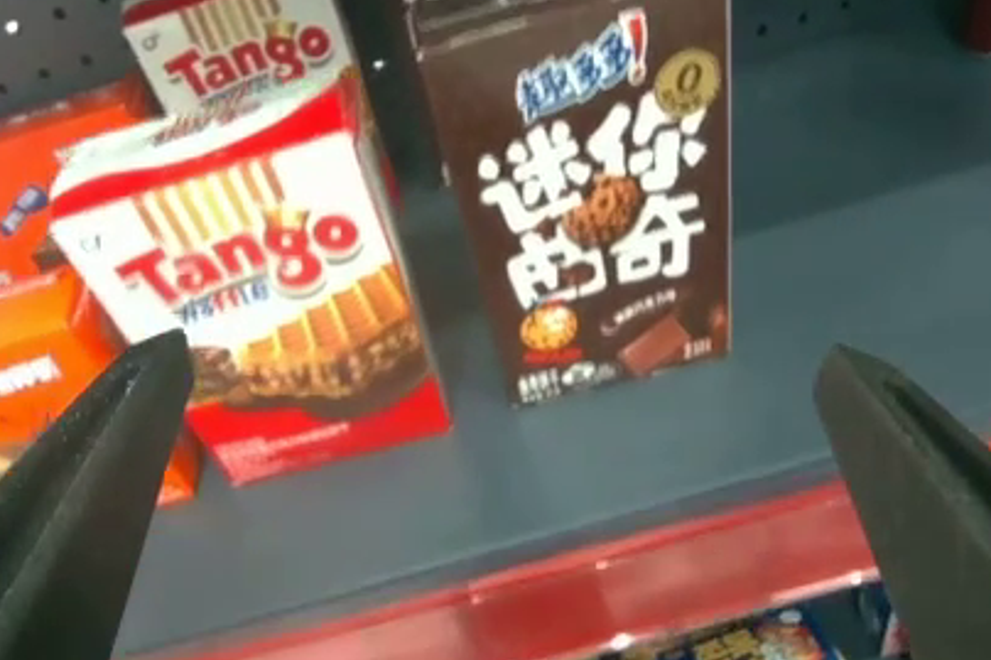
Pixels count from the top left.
What's the grasp width for the waffle box located at column 224, row 226? around 9.8 centimeters
I want the one farther from the camera, the red-and-white wafer box located at column 234, row 30 or the waffle box located at column 224, row 226. the red-and-white wafer box
